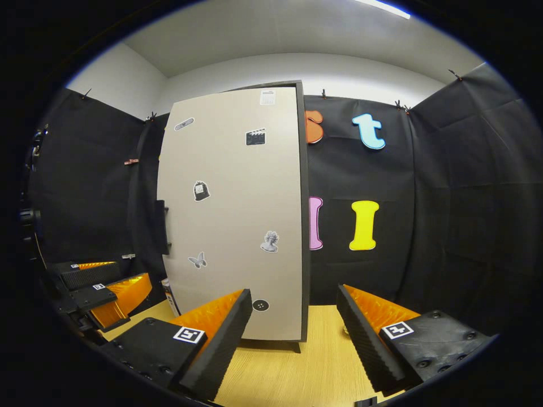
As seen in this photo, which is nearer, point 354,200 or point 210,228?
point 210,228

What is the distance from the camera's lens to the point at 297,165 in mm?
404

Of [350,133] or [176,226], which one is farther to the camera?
[350,133]

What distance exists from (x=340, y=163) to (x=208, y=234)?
3.022 ft

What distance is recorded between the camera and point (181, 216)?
0.421 meters

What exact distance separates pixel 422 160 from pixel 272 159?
1.086 meters

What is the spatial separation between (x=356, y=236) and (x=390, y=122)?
3.336 ft

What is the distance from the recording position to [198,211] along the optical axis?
0.418 m

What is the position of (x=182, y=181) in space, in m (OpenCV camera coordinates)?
(-0.228, -0.064, 0.424)

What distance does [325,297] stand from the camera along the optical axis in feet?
3.082

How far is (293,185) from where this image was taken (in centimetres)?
40.2

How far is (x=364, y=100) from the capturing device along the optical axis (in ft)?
3.562

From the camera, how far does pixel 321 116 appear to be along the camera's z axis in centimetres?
109.5

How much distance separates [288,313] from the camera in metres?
0.386

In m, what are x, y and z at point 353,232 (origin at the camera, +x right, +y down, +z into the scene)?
(0.477, 0.189, 0.962)

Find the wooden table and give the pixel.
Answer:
(293, 373)

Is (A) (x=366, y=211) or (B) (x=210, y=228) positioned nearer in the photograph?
(B) (x=210, y=228)

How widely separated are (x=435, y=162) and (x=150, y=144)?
7.070ft
